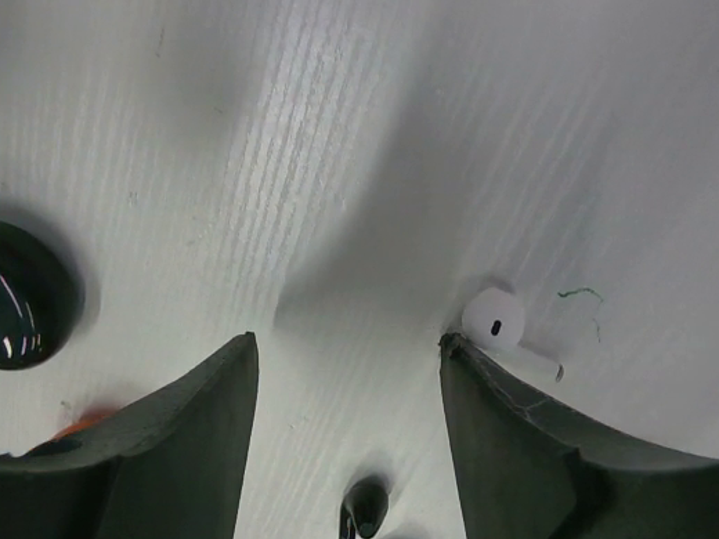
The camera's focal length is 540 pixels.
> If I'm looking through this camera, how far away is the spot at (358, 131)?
The spot at (358, 131) sits about 0.133 m away.
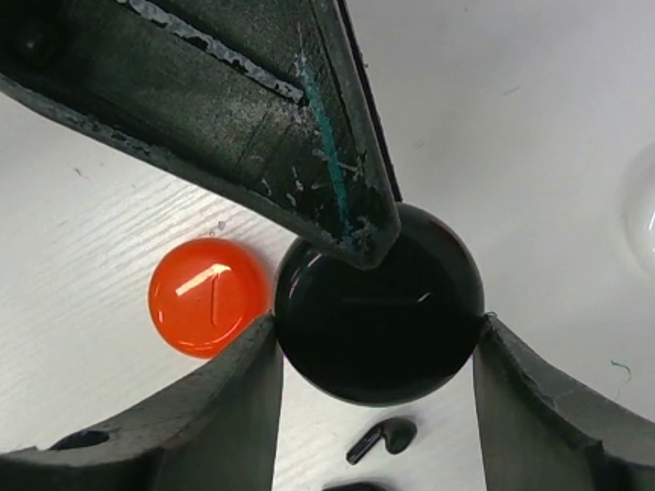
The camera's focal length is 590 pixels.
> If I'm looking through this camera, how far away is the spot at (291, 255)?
The spot at (291, 255) sits about 0.132 m away.
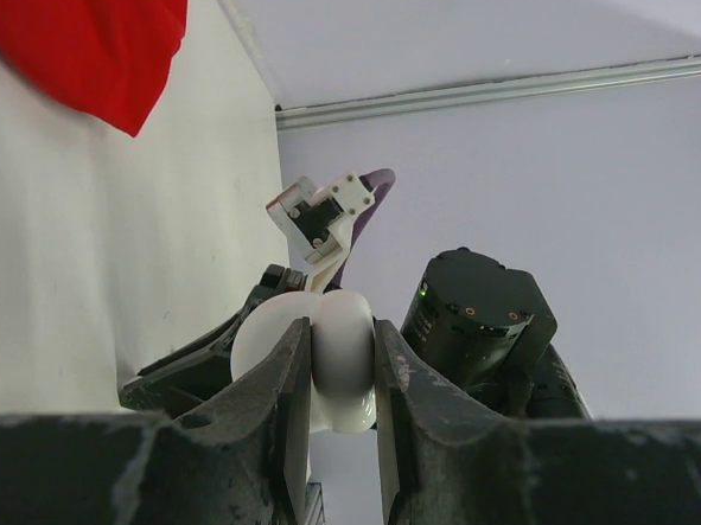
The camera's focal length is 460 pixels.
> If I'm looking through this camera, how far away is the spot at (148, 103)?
The spot at (148, 103) sits about 0.294 m away.
